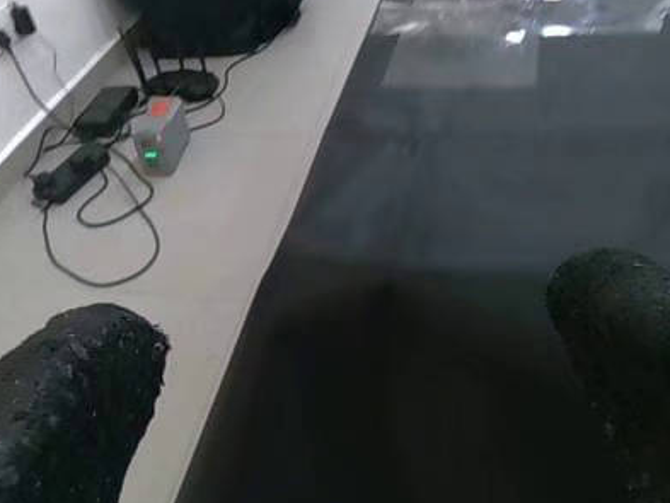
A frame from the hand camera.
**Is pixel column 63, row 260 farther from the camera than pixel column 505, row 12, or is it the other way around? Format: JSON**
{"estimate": "pixel column 63, row 260"}

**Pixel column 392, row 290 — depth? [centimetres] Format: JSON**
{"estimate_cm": 22.5}

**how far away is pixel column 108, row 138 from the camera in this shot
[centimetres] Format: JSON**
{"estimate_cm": 153.1}

